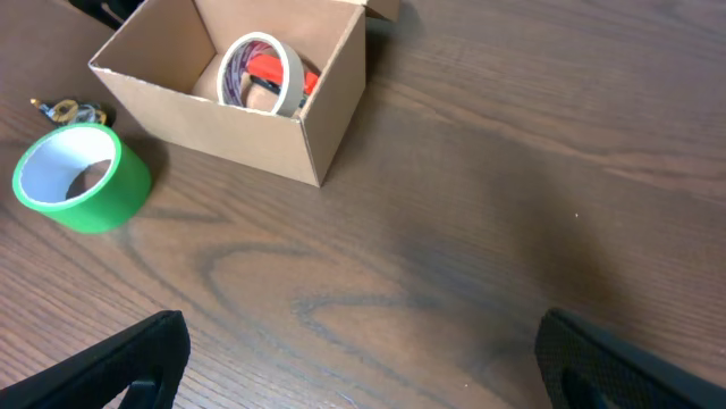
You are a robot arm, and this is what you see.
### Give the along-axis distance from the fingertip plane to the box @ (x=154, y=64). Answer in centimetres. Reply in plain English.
The approach-axis offset between the TCP and the box @ (x=154, y=64) is 30 centimetres.

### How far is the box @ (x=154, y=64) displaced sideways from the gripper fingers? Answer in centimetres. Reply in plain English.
To line the gripper up with the box @ (x=154, y=64), it needs to move 20 centimetres to the left.

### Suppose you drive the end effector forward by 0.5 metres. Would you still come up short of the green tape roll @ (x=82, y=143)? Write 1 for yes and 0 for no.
0

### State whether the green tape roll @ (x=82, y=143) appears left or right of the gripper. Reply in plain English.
With respect to the fingers, the green tape roll @ (x=82, y=143) is located on the left.

